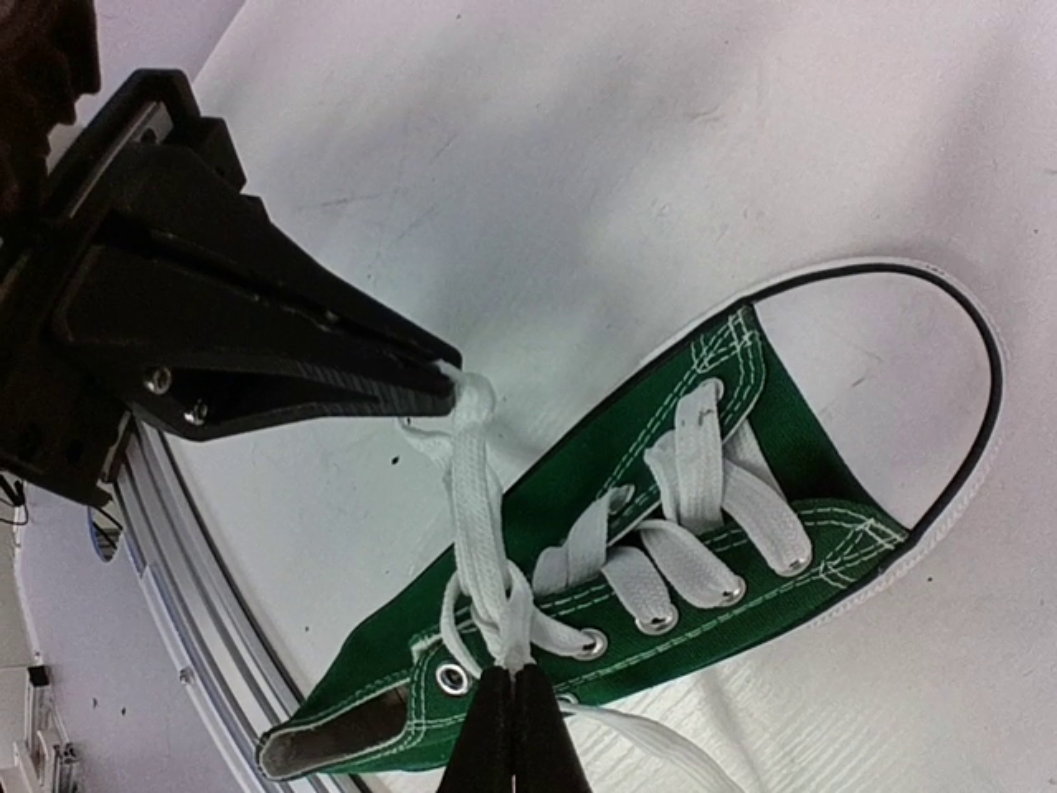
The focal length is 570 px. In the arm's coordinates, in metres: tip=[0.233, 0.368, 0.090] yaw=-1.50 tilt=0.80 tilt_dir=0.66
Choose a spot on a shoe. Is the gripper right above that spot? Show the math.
Shoe: at (801, 445)
Going straight down, the gripper lands at: (529, 682)
Gap right in the picture: about 0.046 m
Gap up in the picture: about 0.044 m
Picture right, in the arm's axes = (cos(yaw), sin(yaw)) = (cos(-1.50), sin(-1.50)) = (0.071, -0.997)
Picture up, in the arm's axes = (-sin(yaw), cos(yaw)) = (0.997, 0.071)
Move = gap right * picture right + gap up * picture up = 0.046 * (0.071, -0.997) + 0.044 * (0.997, 0.071) = (0.047, -0.043) m
Target = tip + move = (0.233, 0.368) + (0.047, -0.043) = (0.280, 0.325) m
Distance to move = sqrt(0.047^2 + (-0.043)^2) = 0.064 m
Lined up (within 0.02 m)? 0.064 >= 0.02, so no
